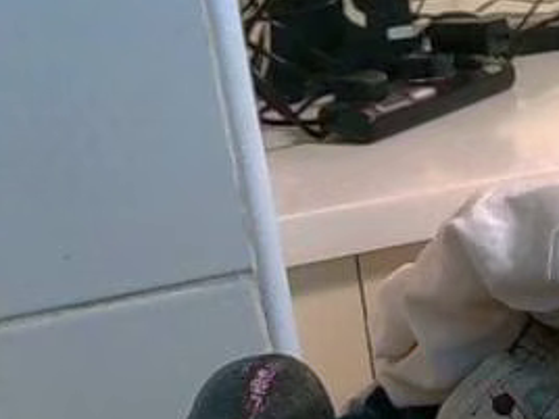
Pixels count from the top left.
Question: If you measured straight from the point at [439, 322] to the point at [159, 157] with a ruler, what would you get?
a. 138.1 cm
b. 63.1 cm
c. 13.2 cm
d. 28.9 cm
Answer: c

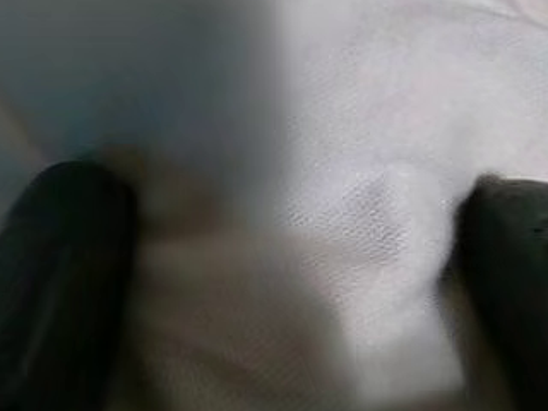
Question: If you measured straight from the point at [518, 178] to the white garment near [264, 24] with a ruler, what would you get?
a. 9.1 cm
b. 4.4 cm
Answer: b

